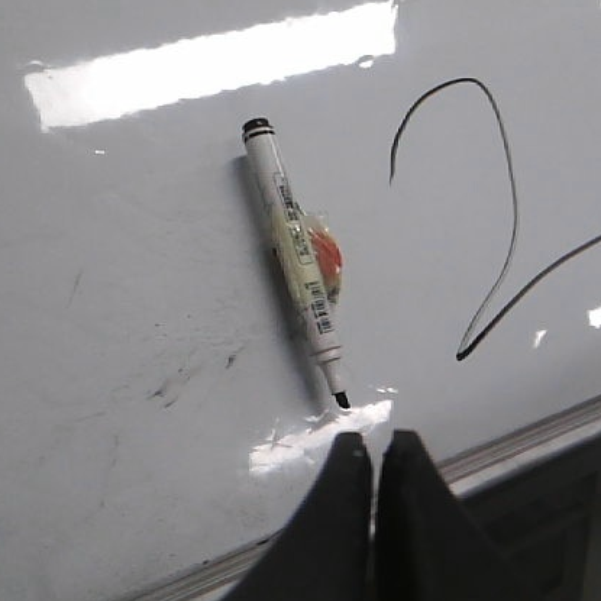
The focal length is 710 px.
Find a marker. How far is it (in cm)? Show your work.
Location: (290, 232)
Endpoints: (254, 118), (343, 408)
Apparent span = √((343 - 254)² + (408 - 118)²) = 303 px
True span ≈ 13.6 cm
Distance = focal length · true span / apparent span = 710 · 13.6 / 303 = 31.9 cm
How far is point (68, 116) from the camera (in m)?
0.315
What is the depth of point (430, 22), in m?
0.398
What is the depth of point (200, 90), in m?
0.340
